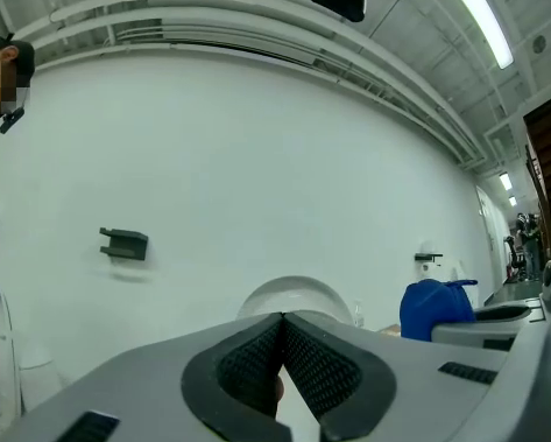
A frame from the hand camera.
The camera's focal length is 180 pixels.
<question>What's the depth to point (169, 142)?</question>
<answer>About 85.4 cm.</answer>
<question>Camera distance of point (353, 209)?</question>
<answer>About 104.9 cm.</answer>
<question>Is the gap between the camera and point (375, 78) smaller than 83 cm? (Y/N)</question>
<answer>N.</answer>
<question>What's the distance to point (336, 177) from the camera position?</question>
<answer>About 109.8 cm.</answer>
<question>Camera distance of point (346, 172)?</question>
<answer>About 115.4 cm.</answer>
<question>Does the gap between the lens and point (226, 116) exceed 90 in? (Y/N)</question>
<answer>N.</answer>
